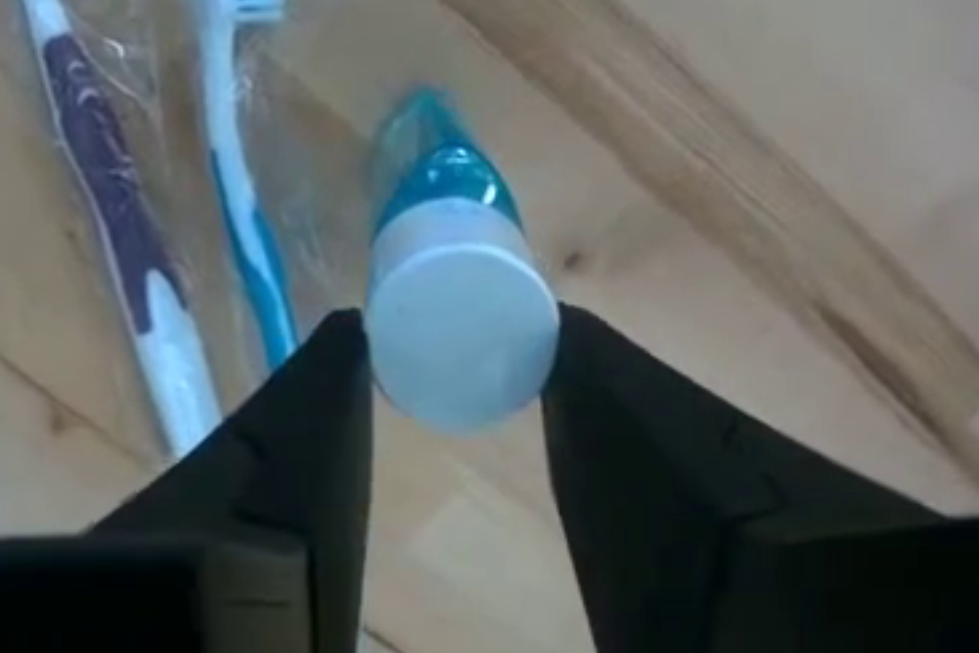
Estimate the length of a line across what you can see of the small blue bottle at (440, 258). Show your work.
Real span ≈ 1.9 cm
Opposite edges: (370, 258), (533, 258)
Span in the image = 533 - 370 = 163 px
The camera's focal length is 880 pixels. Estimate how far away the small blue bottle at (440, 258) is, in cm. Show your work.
Distance = focal length * real span / span in the image = 880 * 1.9 / 163 = 10.3 cm
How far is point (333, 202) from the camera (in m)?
0.185
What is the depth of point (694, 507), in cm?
6.4
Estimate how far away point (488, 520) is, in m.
0.214
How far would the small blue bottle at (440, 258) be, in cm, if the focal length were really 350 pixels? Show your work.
Distance = focal length * real span / span in the image = 350 * 1.9 / 163 = 4.1 cm
